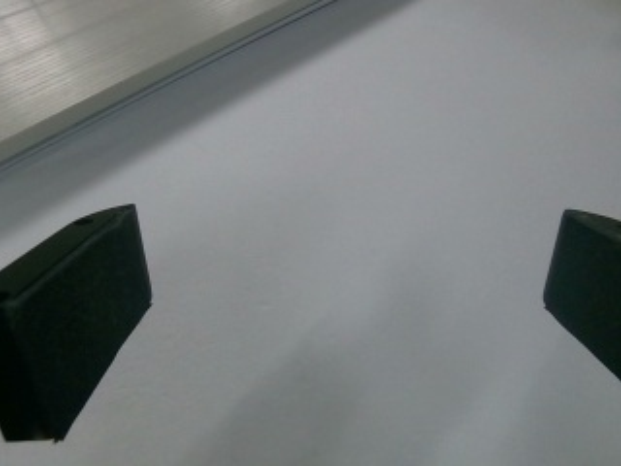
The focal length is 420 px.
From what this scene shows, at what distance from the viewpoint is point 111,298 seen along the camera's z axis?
0.268ft

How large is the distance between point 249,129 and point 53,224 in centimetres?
10.2

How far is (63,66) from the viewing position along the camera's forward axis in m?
0.234

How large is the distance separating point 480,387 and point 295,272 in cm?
7.9

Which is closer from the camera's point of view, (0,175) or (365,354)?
(365,354)

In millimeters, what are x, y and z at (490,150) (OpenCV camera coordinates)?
(92, -42, 212)

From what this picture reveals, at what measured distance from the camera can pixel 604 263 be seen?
0.078 metres

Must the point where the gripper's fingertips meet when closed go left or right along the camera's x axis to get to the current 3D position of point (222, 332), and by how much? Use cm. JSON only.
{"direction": "left", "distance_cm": 4.4}

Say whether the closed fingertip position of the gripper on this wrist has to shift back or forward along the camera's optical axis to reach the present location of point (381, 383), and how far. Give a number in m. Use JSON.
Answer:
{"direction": "forward", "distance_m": 0.033}

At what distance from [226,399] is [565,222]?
0.374 ft

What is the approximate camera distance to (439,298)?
0.163m

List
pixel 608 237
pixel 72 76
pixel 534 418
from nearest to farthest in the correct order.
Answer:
pixel 608 237 < pixel 534 418 < pixel 72 76

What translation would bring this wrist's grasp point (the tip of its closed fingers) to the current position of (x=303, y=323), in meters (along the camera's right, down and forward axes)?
(-0.014, 0.032, 0.046)

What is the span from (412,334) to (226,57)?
0.204 meters

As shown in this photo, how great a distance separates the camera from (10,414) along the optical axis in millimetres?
63

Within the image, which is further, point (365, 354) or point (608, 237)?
point (365, 354)

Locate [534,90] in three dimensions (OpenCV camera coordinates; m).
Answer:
(0.131, -0.083, 0.242)

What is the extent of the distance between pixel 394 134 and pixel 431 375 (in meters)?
0.125

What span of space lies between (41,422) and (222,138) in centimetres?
17.3

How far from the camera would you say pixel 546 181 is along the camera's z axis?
0.654 feet

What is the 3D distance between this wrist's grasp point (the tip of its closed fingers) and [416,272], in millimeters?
68

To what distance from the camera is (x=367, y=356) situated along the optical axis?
149 millimetres

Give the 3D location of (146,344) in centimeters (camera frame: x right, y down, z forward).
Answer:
(-5.9, 4.0, 15.3)

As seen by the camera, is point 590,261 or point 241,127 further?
point 241,127

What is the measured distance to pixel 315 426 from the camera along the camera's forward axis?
0.136 m

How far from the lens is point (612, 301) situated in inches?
3.04

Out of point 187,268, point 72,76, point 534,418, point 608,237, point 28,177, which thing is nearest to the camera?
point 608,237
